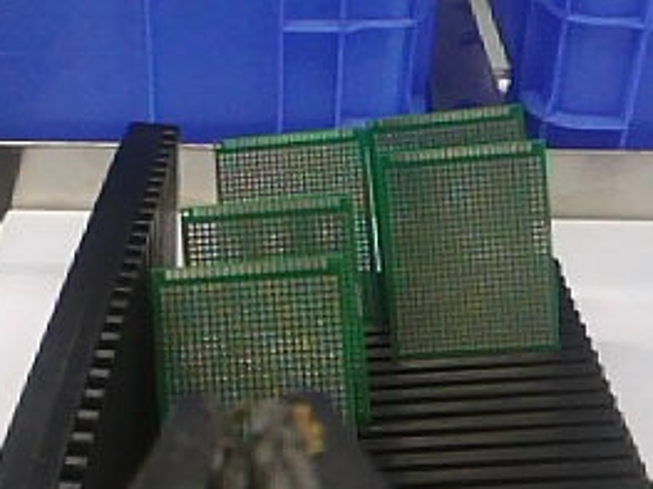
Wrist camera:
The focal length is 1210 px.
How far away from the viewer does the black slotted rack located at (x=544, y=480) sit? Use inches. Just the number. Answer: 14.9
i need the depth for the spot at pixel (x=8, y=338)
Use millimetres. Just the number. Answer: 504
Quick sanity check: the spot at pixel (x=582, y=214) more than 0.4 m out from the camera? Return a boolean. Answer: True
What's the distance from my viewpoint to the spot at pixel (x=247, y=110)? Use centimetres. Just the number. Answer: 60.7
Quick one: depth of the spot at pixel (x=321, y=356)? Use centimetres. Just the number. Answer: 37.4
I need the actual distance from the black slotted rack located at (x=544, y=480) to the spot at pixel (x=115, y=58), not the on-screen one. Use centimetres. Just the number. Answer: 31.4
